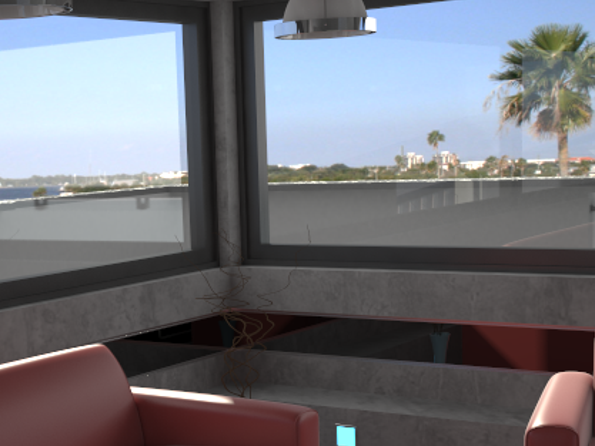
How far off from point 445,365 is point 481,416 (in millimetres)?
456

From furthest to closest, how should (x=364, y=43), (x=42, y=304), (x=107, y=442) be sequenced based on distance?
(x=364, y=43)
(x=42, y=304)
(x=107, y=442)

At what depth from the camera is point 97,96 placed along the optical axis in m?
6.49

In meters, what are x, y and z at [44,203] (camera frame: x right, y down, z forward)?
(-1.23, -0.10, 6.14)

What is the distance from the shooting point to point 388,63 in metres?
6.91

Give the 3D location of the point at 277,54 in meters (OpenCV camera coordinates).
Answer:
(-0.12, -0.94, 7.25)

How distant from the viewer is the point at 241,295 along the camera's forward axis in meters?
7.27

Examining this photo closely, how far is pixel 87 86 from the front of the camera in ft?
21.1

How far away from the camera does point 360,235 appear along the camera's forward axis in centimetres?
707

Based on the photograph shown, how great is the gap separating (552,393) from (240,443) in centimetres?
121

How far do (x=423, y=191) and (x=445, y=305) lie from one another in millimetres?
639

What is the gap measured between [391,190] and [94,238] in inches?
64.2

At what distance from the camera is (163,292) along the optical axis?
6733 millimetres

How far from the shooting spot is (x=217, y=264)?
288 inches

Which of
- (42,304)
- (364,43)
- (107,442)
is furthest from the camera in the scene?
(364,43)

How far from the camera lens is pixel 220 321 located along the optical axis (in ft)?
23.6

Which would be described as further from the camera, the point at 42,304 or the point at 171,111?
the point at 171,111

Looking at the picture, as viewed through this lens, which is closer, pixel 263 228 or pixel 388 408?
pixel 388 408

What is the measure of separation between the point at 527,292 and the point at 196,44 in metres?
2.28

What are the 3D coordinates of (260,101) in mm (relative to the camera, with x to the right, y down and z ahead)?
(-217, -686, 7320)

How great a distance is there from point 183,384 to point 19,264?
135cm

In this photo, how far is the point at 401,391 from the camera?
22.3 ft
